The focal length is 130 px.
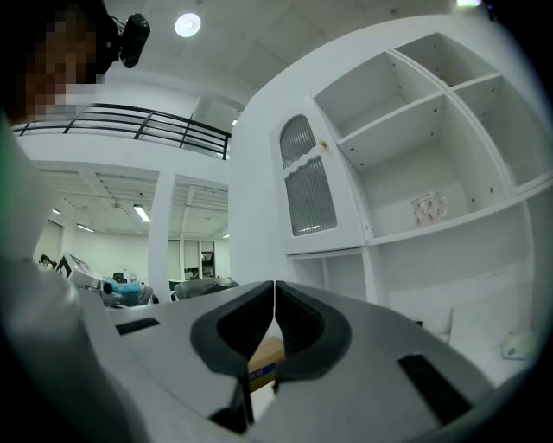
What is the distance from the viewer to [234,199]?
1.653 metres

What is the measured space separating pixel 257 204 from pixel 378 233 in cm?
95.8

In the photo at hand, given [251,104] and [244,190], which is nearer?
[244,190]

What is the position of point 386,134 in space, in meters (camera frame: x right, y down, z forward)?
(0.349, -0.268, 0.301)

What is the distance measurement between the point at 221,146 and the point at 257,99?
1072mm

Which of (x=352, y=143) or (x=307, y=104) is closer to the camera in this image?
(x=352, y=143)

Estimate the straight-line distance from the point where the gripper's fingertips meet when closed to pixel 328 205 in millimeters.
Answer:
329

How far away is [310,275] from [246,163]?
139.6 cm

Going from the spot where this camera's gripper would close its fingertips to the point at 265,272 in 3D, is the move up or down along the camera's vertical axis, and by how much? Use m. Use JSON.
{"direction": "down", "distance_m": 0.369}

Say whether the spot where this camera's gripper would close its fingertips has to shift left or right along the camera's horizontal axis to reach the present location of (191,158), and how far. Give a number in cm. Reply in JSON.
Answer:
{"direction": "left", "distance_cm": 122.7}

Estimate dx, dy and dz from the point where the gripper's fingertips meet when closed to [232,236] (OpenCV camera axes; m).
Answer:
(-0.553, 0.175, 1.493)

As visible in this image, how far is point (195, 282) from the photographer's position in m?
0.916

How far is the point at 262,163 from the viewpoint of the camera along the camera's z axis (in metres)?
1.191

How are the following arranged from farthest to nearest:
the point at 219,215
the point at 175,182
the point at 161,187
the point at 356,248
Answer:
1. the point at 219,215
2. the point at 175,182
3. the point at 161,187
4. the point at 356,248

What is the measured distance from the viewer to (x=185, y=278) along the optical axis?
464.0 centimetres

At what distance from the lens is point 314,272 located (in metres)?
0.543

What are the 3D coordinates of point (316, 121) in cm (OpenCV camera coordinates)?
(14.9, -36.6, 41.7)

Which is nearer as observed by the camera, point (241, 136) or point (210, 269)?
point (241, 136)

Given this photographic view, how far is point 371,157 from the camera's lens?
0.414 m

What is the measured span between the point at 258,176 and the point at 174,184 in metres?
1.182

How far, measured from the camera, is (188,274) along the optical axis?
4748mm

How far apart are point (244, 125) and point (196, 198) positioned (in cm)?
165.6

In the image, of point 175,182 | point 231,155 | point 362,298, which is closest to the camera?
point 362,298

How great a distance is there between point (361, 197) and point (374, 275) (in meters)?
0.244

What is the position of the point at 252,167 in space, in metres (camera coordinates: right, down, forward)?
(-0.260, -0.545, 1.330)

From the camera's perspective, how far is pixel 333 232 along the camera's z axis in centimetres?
35.3

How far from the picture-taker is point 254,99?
1682mm
